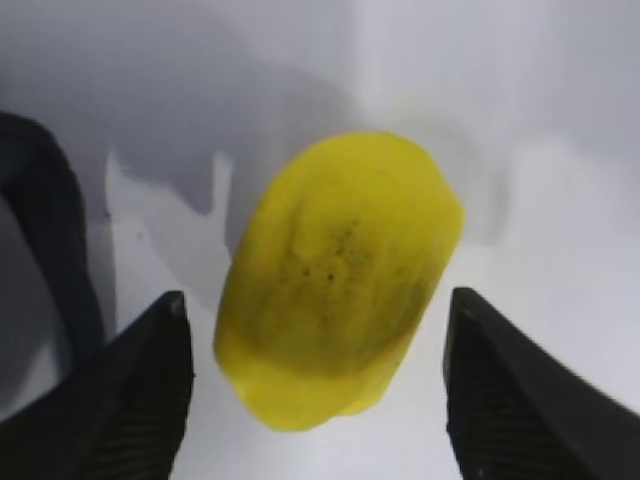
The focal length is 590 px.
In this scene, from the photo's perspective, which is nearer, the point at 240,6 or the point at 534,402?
the point at 534,402

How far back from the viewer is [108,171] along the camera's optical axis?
175 millimetres

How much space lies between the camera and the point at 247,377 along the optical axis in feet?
0.400

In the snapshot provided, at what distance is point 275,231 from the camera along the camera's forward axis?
0.381ft

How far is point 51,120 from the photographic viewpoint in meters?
0.179

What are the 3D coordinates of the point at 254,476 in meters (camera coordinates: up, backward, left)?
(-0.068, -0.177, 0.019)

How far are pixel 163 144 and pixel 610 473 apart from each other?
0.141 metres

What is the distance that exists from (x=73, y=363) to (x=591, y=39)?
16.1cm

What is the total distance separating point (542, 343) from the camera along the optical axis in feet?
0.495

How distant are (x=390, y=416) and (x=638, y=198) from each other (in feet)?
0.276

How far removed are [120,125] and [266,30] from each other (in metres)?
0.052

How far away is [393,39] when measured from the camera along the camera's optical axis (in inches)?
5.94

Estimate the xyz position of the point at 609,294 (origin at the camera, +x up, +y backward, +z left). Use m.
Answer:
(-0.013, -0.145, -0.070)

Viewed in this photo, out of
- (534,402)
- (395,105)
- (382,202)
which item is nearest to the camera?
(534,402)

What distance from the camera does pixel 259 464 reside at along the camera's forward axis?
0.176m

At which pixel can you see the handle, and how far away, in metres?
[45,191], 0.158 metres

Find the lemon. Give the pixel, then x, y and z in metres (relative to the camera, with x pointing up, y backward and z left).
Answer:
[341,283], at (-0.008, -0.112, -0.004)

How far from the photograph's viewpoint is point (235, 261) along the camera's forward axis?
0.124 meters

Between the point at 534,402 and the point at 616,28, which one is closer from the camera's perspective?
the point at 534,402
